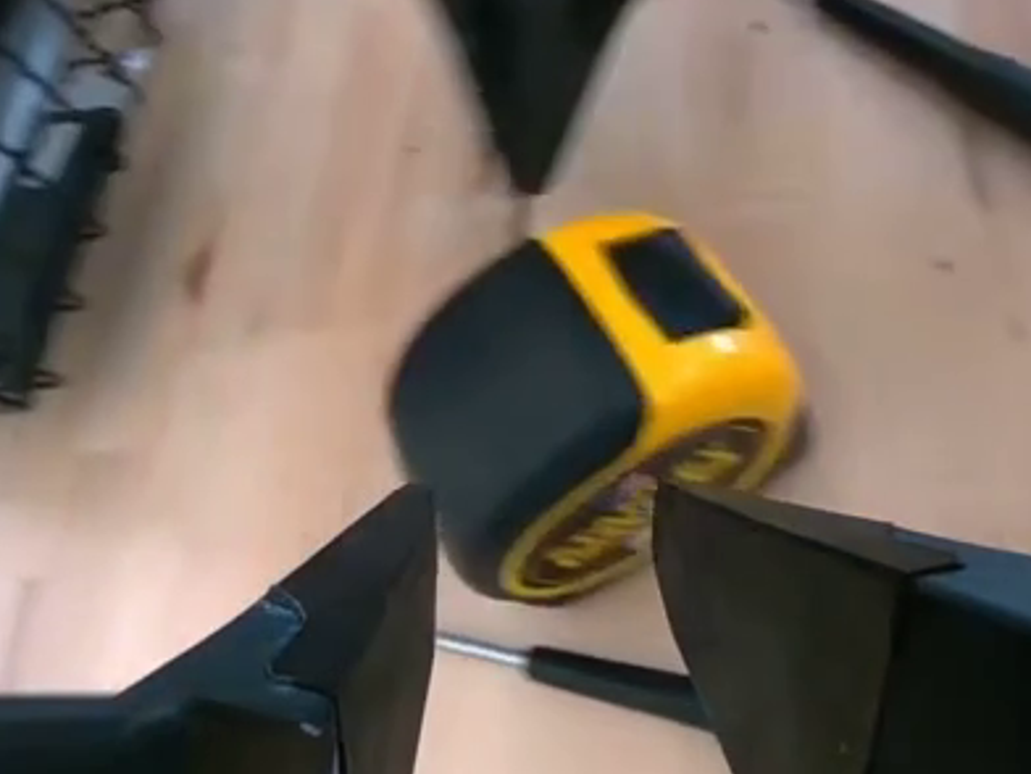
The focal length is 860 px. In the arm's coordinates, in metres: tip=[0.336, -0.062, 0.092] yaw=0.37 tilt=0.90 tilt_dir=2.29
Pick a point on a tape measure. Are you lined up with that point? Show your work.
Tape measure: pixel (600, 377)
Where the gripper would land if lowered vertically: (702, 655)
Gap right in the picture ≈ 0.000 m
Gap up in the picture ≈ 0.034 m
Picture right, in the arm's axes = (cos(yaw), sin(yaw)) = (cos(0.37), sin(0.37)) = (0.932, 0.362)
Picture up, in the arm's axes = (-sin(yaw), cos(yaw)) = (-0.362, 0.932)
Move = gap right * picture right + gap up * picture up = 0.000 * (0.932, 0.362) + 0.034 * (-0.362, 0.932) = (-0.012, 0.032) m
New position = tip + move = (0.336, -0.062) + (-0.012, 0.032) = (0.324, -0.030) m
Distance to move = sqrt((-0.012)^2 + 0.032^2) = 0.034 m
Lined up (within 0.02 m)? 0.034 >= 0.02, so no
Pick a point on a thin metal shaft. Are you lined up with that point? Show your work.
Thin metal shaft: pixel (464, 646)
Where the gripper would land if lowered vertically: (702, 655)
Gap right in the picture ≈ -0.060 m
Gap up in the picture ≈ 0.006 m
Picture right, in the arm's axes = (cos(yaw), sin(yaw)) = (cos(0.37), sin(0.37)) = (0.932, 0.362)
Picture up, in the arm's axes = (-sin(yaw), cos(yaw)) = (-0.362, 0.932)
Move = gap right * picture right + gap up * picture up = -0.060 * (0.932, 0.362) + 0.006 * (-0.362, 0.932) = (-0.058, -0.016) m
New position = tip + move = (0.336, -0.062) + (-0.058, -0.016) = (0.278, -0.078) m
Distance to move = sqrt((-0.058)^2 + (-0.016)^2) = 0.060 m
Lined up (within 0.02 m)? 0.060 >= 0.02, so no
